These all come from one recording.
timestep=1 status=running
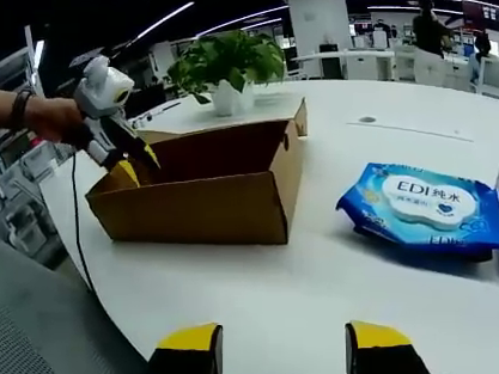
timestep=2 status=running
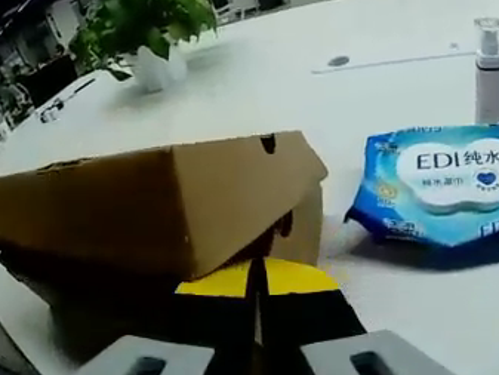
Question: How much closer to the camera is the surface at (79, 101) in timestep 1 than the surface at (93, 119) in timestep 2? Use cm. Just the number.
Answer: 50

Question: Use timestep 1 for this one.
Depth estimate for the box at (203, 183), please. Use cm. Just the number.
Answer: 25

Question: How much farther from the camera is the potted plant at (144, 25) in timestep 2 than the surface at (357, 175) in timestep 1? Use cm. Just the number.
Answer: 25

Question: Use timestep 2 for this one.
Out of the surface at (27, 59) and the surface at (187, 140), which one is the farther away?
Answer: surface at (27, 59)

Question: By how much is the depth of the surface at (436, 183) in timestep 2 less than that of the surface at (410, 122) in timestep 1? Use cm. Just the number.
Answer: 27

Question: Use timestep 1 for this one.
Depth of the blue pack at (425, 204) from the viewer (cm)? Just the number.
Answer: 21

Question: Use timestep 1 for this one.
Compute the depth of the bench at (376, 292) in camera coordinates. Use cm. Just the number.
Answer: 18

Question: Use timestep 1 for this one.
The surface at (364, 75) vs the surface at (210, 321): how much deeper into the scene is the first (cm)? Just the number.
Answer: 250

